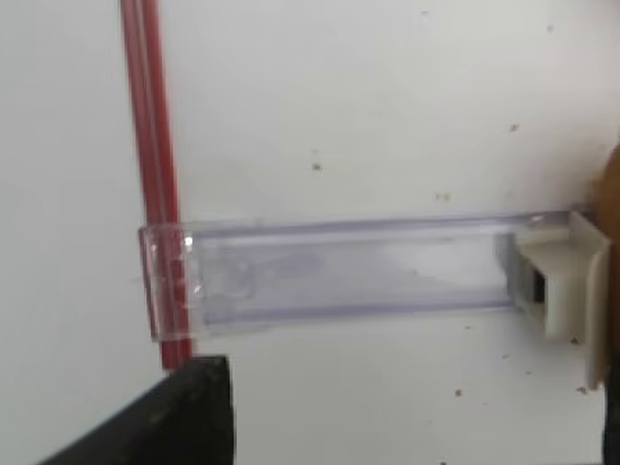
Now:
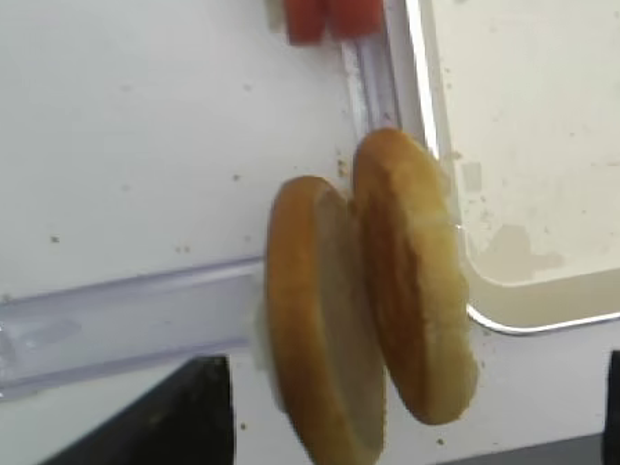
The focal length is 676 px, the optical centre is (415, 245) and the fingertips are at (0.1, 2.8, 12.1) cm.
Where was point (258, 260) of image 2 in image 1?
[529, 218]
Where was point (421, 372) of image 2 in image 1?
out of view
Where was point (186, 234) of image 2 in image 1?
[448, 182]
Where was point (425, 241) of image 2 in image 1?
out of view
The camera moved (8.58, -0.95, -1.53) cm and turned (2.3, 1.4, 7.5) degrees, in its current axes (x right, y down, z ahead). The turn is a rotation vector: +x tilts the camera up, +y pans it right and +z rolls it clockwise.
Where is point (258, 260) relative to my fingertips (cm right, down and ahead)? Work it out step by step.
In image 1: (529, 218)
Lens distortion: small
Without the rotation = (529, 218) rotated by (-2.3, -1.4, -7.5) degrees = (509, 232)
Parallax in x = 509 − 258 = 251 px
Pixels from centre = 509 − 415 = 94 px
Depth = (focal length × move right − pixels from centre × move ahead) / parallax = (676 × 8.58 − 94 × (-1.53)) / 251 = (5800.08 − (-143.82)) / 251 = 5943.9 / 251 = 23.7 cm
Right of the camera = (x − centre x) × depth / focal length = (258 − 415) × 23.7 / 676 = -5.5 cm
Down from the camera = (y − centre y) × depth / focal length = (260 − 245) × 23.7 / 676 = 0.5 cm
From the fingertips = (right, down, depth) − fingertips = (-5.5, 0.5, 23.7) − (0.1, 2.8, 12.1) = (-5.6, -2.3, 11.6) cm
Would closing now pinch that exact spot? no
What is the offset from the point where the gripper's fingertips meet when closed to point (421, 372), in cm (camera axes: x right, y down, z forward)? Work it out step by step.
In image 1: out of view, so can't triangulate
Depth ≈ 17.6 cm
Right of the camera = (x − centre x) × depth / focal length = (421 − 415) × 17.6 / 676 = 0.2 cm
Down from the camera = (y − centre y) × depth / focal length = (372 − 245) × 17.6 / 676 = 3.3 cm
From the fingertips = (right, down, depth) − fingertips = (0.2, 3.3, 17.6) − (0.1, 2.8, 12.1) = (0.1, 0.5, 5.5) cm
Would closing now pinch that exact spot? no
